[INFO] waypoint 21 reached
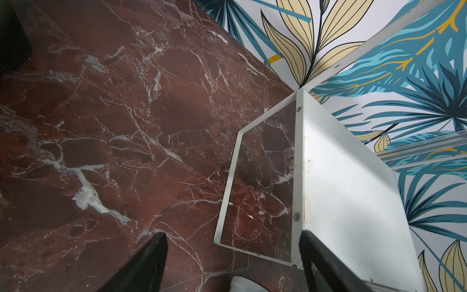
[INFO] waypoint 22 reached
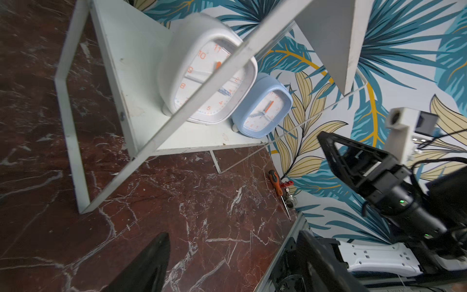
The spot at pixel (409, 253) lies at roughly 0.408 m from the camera.
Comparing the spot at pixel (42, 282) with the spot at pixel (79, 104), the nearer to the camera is the spot at pixel (42, 282).
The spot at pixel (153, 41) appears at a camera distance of 0.214 m.
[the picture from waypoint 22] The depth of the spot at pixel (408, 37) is 0.550 m.
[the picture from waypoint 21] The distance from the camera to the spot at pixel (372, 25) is 0.402 m.
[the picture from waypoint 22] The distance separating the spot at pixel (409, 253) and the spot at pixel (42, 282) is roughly 0.692 m.
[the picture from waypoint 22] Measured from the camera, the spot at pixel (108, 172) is 0.254 m away.
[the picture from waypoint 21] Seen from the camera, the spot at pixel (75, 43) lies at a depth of 0.239 m.
